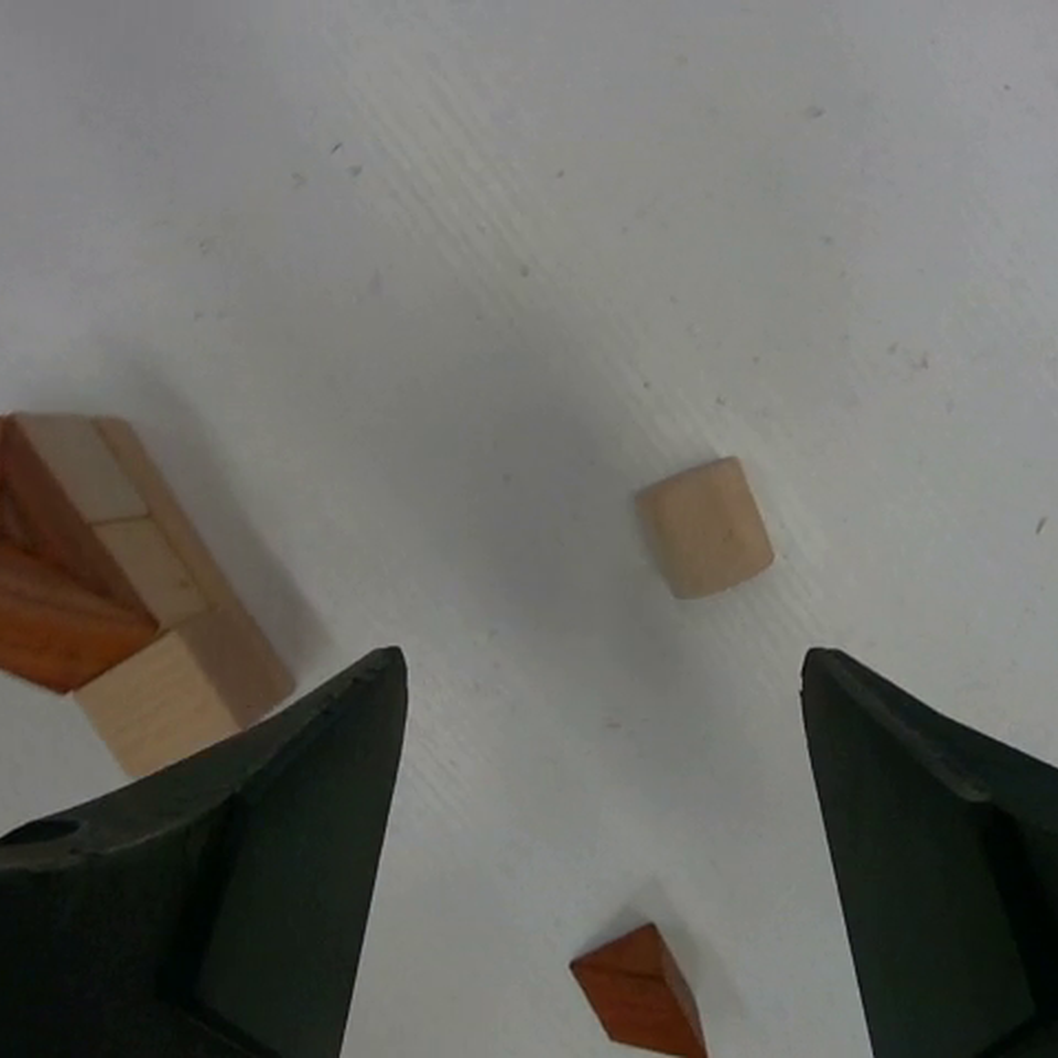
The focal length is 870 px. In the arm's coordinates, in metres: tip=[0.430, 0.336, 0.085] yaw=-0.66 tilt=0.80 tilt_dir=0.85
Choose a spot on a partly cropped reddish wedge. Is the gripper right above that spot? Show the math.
Partly cropped reddish wedge: pixel (640, 992)
Spot straight below the gripper: (594, 580)
Offset right in the image ≈ 0.012 m
Offset up in the image ≈ -0.118 m
Image right, in the arm's axes = (cos(yaw), sin(yaw)) = (cos(-0.66), sin(-0.66)) = (0.790, -0.613)
Image up, in the arm's axes = (-sin(yaw), cos(yaw)) = (0.613, 0.790)
Move = offset right × image right + offset up × image up = 0.012 × (0.790, -0.613) + (-0.118) × (0.613, 0.790) = (-0.063, -0.101) m
Goal = tip + move = (0.430, 0.336) + (-0.063, -0.101) = (0.367, 0.235) m
Distance to move = √((-0.063)² + (-0.101)²) = 0.119 m
Lined up (within 0.02 m)? 0.119 ≥ 0.02, so no
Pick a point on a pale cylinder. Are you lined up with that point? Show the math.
Pale cylinder: pixel (704, 527)
Spot straight below the gripper: (594, 580)
Offset right in the image ≈ 0.029 m
Offset up in the image ≈ 0.015 m
Image right, in the arm's axes = (cos(yaw), sin(yaw)) = (cos(-0.66), sin(-0.66)) = (0.790, -0.613)
Image up, in the arm's axes = (-sin(yaw), cos(yaw)) = (0.613, 0.790)
Move = offset right × image right + offset up × image up = 0.029 × (0.790, -0.613) + 0.015 × (0.613, 0.790) = (0.032, -0.006) m
Goal = tip + move = (0.430, 0.336) + (0.032, -0.006) = (0.462, 0.330) m
Distance to move = √(0.032² + (-0.006)²) = 0.033 m
Lined up (within 0.02 m)? 0.033 ≥ 0.02, so no
